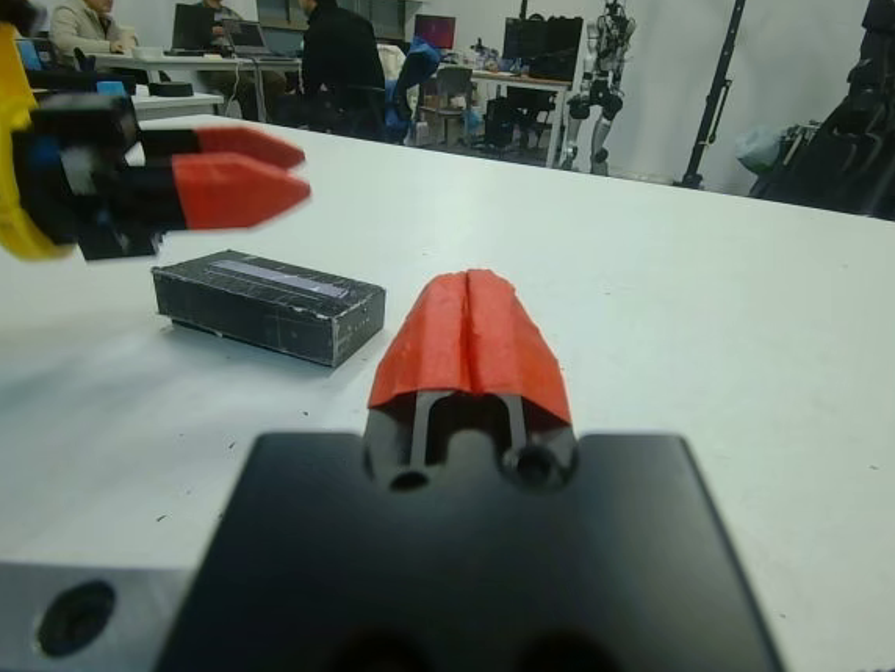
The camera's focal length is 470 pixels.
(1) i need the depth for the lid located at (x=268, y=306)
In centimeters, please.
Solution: 23.2
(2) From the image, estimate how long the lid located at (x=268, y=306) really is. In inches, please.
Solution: 4.8
